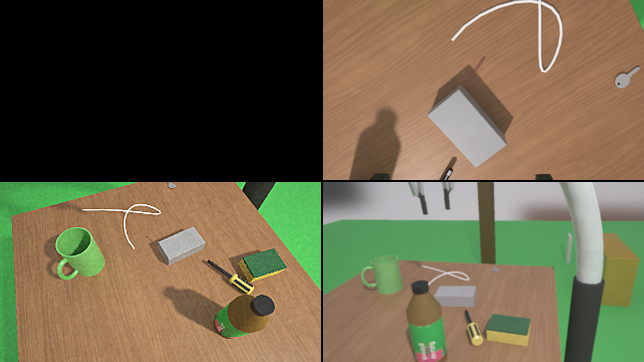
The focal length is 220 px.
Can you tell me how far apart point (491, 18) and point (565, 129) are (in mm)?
211

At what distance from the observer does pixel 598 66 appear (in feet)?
1.116

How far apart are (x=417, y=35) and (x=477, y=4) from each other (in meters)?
0.096

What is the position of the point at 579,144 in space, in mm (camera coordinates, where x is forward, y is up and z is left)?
(366, -89, -156)

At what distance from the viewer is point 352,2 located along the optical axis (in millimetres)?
314

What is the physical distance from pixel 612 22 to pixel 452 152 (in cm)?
31.3

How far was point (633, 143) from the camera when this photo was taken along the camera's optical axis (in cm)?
36.8

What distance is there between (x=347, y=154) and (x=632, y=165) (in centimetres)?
47.0

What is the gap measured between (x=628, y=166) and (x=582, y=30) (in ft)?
0.795

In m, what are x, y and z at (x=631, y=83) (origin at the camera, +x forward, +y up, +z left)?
(0.347, 0.010, -0.229)

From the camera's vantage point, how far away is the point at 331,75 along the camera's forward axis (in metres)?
0.335

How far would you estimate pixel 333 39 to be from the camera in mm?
324

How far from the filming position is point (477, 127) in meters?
0.319

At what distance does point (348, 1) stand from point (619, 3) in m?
0.384

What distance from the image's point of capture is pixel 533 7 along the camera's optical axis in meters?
0.321

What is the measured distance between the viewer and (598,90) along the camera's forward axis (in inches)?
13.70

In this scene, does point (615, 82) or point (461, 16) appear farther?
point (615, 82)

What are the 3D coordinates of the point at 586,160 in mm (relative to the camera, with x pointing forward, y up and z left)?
(372, -117, -170)

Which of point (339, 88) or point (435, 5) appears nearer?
point (435, 5)

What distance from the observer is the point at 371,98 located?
34.3cm

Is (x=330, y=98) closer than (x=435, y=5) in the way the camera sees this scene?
No
